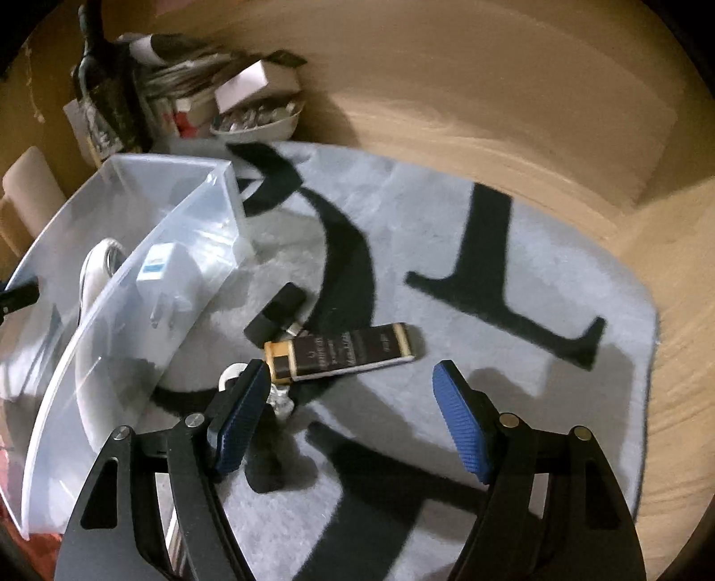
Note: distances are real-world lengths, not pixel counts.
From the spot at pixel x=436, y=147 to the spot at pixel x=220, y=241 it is 256 mm.
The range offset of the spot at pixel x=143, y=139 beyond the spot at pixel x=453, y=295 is 44 mm.
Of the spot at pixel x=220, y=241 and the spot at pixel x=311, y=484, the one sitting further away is the spot at pixel x=220, y=241.
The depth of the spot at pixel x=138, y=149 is 217 mm.
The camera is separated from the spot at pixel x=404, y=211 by 216 mm.
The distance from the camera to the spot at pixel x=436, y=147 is 273 mm.
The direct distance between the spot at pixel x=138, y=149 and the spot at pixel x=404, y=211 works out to 312 mm.
